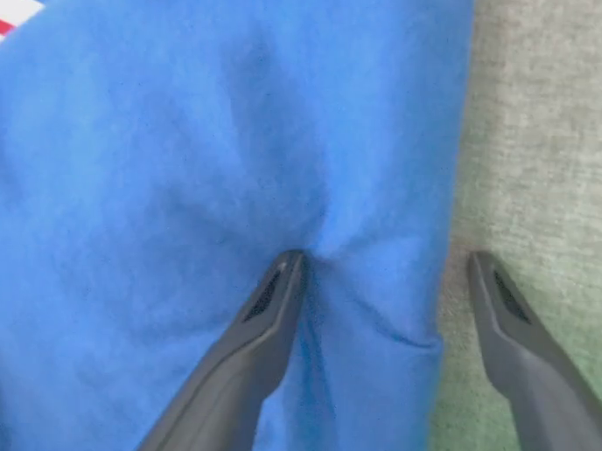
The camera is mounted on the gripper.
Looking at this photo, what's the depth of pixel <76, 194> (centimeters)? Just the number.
11.2

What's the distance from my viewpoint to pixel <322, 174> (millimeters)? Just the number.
95

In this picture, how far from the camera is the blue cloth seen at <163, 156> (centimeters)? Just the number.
10.3

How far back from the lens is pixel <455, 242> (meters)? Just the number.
0.091

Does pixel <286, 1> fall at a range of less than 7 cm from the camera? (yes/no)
no

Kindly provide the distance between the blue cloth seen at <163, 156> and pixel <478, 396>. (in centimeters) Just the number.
8.8

